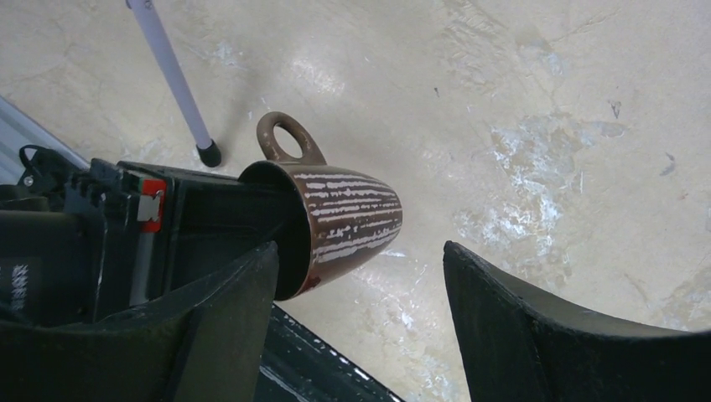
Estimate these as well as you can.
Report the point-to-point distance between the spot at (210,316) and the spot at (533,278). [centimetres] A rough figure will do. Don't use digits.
thirty-three centimetres
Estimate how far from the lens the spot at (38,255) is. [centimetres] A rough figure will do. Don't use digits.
twelve centimetres
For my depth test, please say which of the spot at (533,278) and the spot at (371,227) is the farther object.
the spot at (533,278)
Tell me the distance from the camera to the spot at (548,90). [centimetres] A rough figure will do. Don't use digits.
thirty-two centimetres
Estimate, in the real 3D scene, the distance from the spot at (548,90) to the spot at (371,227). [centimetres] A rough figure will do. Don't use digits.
twenty-three centimetres
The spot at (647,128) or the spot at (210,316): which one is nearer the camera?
the spot at (210,316)
